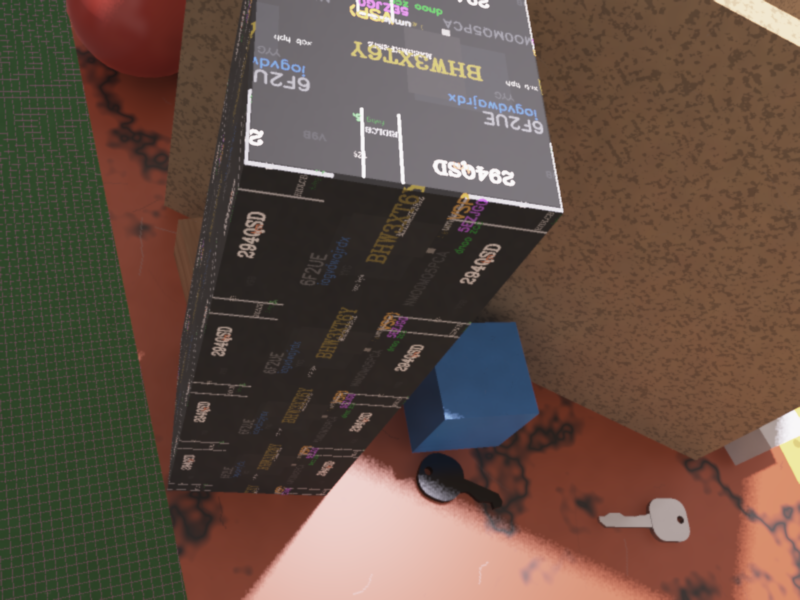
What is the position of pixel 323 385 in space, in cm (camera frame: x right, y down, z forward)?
(-2.3, 2.6, 24.5)

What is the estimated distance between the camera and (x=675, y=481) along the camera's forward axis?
41.2 centimetres

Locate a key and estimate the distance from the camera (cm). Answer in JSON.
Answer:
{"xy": [655, 520], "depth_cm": 39.3}

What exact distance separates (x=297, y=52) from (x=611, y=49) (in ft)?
0.400

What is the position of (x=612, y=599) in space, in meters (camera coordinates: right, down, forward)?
(0.097, 0.137, 0.371)

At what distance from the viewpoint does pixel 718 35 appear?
23.5 centimetres

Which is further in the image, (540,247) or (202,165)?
(202,165)

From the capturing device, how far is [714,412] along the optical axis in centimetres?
38.3

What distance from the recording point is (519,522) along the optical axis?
0.375 m

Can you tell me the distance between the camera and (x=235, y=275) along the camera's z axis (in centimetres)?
18.6

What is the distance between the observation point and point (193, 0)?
289mm

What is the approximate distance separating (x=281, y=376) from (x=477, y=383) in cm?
13.3

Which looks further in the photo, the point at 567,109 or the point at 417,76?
the point at 567,109

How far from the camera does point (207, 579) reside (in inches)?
12.67

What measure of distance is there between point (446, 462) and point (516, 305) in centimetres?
7.9

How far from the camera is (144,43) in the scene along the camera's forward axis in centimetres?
38.7

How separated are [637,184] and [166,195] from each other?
0.221 meters

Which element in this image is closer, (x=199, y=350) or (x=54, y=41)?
(x=199, y=350)
